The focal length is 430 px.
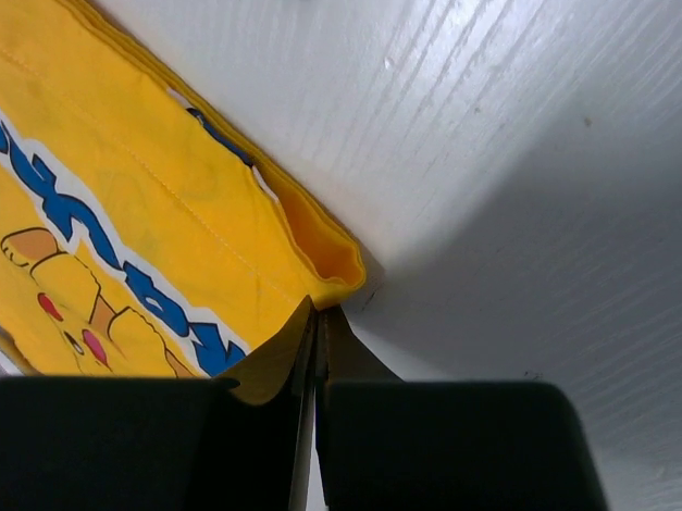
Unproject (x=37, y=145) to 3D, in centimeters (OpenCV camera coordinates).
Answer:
(-14.3, -5.2, 20.0)

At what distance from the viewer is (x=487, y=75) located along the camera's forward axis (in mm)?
84

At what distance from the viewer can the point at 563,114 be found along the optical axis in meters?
0.080

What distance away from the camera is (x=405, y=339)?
13.8 centimetres

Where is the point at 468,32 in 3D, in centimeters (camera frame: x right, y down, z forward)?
(2.5, -4.3, 8.2)

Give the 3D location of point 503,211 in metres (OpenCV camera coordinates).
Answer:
(0.037, -0.010, 0.097)

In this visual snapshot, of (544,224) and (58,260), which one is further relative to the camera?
(58,260)

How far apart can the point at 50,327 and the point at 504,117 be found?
41.4 cm

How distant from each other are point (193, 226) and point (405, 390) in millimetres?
144

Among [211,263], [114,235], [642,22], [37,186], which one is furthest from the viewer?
[37,186]

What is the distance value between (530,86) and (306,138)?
0.058m

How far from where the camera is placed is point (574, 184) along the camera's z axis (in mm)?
86

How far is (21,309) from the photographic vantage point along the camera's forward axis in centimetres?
39.2

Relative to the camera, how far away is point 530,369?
116 millimetres

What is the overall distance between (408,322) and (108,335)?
0.242 m

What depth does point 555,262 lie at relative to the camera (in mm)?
96

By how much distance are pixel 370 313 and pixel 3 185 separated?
0.796 ft

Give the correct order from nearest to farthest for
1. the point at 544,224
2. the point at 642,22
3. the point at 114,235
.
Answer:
1. the point at 642,22
2. the point at 544,224
3. the point at 114,235

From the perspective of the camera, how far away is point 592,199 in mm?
85

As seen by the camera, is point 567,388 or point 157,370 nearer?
point 567,388

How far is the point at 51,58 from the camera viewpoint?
15.9 centimetres

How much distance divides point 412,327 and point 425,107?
0.068m

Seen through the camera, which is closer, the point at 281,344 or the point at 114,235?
the point at 281,344
